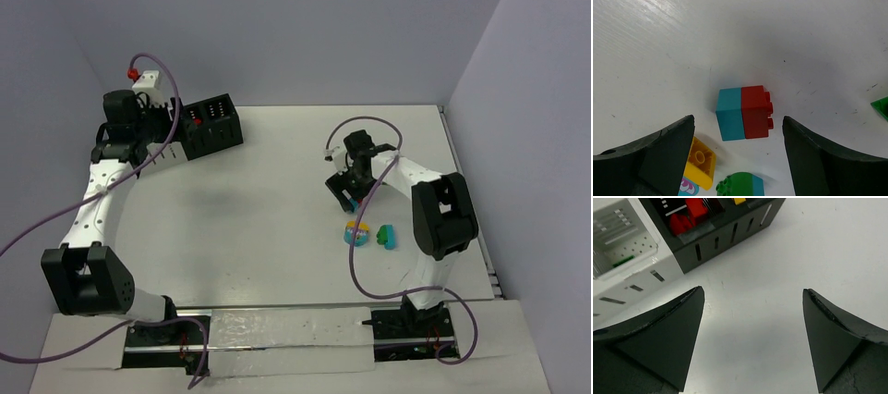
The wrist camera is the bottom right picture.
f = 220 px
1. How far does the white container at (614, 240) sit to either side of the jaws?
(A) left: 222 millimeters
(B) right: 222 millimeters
A
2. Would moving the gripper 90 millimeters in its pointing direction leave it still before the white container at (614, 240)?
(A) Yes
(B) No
A
